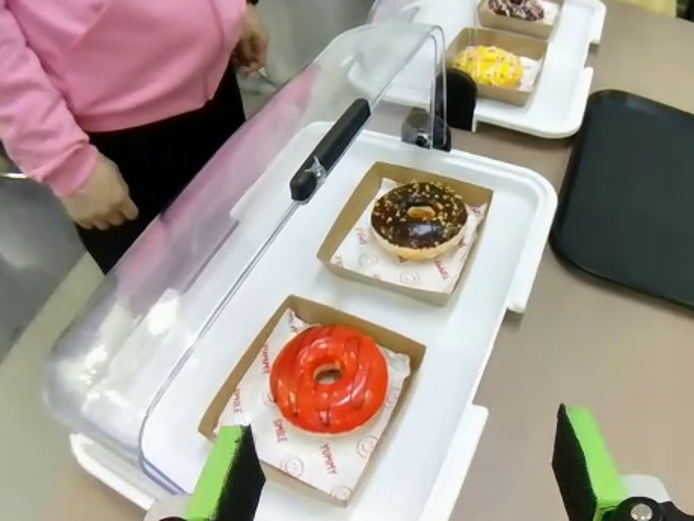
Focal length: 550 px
The white paper liner at <328, 464> is the target; the vertical direction the black tray at <663, 212> needs to travel in the image is down.
The black tray at <663, 212>, when compared with the white paper liner at <328, 464> in the photo, sits on the right.
The horizontal direction the black tray at <663, 212> must move in the image to reach the donut at <328, 373> is left.
the on-screen vertical direction for getting the donut at <328, 373> to the white paper liner at <328, 464> is down
